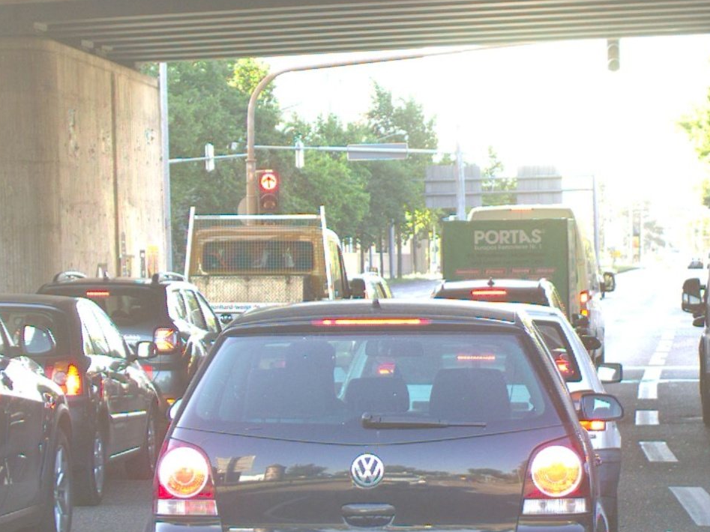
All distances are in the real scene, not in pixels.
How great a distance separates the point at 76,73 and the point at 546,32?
8188mm

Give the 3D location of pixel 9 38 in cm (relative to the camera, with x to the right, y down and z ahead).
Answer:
(-463, -303, 3451)

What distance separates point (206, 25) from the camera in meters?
36.7

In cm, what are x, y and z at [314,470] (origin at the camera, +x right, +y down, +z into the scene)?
(-13, 67, 850)

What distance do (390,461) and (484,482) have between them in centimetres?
32

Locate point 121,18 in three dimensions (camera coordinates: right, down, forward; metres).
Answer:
(-3.17, -3.34, 34.91)

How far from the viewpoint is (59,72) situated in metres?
34.6

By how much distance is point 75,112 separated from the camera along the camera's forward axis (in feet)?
114

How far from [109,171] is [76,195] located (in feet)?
6.38

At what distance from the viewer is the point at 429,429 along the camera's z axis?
27.8 ft

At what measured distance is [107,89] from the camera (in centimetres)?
3676

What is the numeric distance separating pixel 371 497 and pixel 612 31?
103 ft

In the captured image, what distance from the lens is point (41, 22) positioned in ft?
115

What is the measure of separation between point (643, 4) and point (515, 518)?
2713 cm

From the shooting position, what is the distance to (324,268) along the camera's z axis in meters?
32.8

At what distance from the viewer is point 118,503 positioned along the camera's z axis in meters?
17.7

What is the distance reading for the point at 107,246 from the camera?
36519 millimetres
